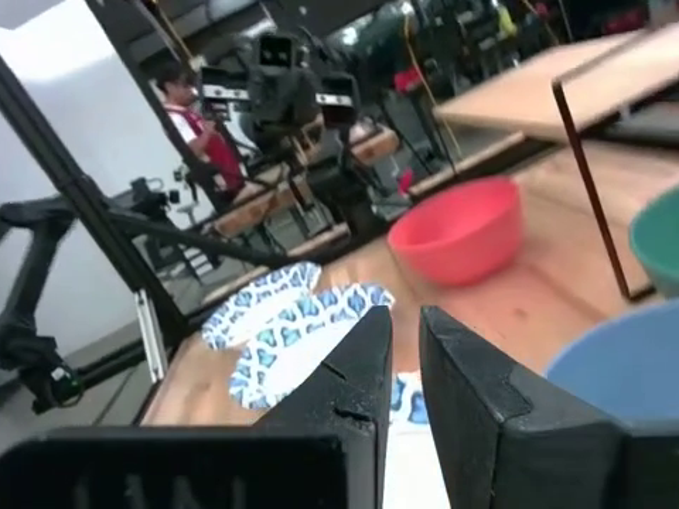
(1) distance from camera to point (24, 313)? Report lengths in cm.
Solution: Maybe 84.6 cm.
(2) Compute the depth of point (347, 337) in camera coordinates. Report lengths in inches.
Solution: 3.5 in.
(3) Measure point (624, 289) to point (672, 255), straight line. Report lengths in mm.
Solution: Estimated: 47 mm.
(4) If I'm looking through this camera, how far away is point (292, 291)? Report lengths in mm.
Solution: Depth: 697 mm.
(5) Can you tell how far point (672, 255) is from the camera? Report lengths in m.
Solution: About 0.296 m.
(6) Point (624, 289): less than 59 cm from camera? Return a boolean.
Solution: true
